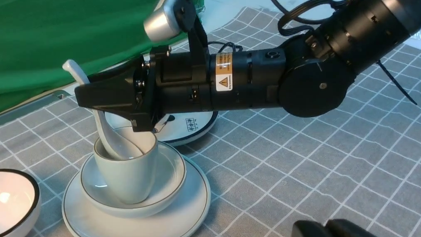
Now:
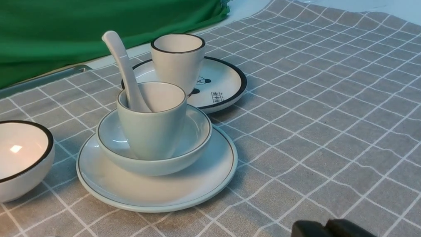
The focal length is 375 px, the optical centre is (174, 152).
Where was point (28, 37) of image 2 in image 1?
[6, 70]
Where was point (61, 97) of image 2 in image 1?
[41, 129]
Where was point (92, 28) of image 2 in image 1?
[66, 54]
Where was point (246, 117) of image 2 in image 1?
[218, 144]
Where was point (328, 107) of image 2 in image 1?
[293, 131]
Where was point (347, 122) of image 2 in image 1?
[310, 147]
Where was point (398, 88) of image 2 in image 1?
[358, 107]
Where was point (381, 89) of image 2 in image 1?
[343, 109]
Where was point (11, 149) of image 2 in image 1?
out of view
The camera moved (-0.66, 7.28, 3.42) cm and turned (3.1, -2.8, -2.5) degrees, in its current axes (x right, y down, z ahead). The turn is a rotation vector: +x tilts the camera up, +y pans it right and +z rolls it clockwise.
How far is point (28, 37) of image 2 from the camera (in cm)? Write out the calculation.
In image 1: (6, 70)
Lens distortion: small
With the camera's turn undone = (6, 70) rotated by (-3.1, 2.8, 2.5) degrees = (32, 86)
Parallax in y = 86 - 37 = 49 px
Pixels from centre = 86 - 152 = -66 px
Depth = (focal length * move down - pixels from centre * move ahead) / parallax = (375 * 7.28 - (-66) * 3.42) / 49 = (2730 - (-225.72)) / 49 = 2955.72 / 49 = 60.3 cm
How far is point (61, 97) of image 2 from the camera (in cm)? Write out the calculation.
In image 1: (41, 129)
Lens distortion: small
With the camera's turn undone = (41, 129) rotated by (-3.1, 2.8, 2.5) degrees = (62, 144)
Parallax in y = 144 - 97 = 47 px
Pixels from centre = 144 - 152 = -8 px
Depth = (focal length * move down - pixels from centre * move ahead) / parallax = (375 * 7.28 - (-8) * 3.42) / 47 = (2730 - (-27.36)) / 47 = 2757.36 / 47 = 58.7 cm
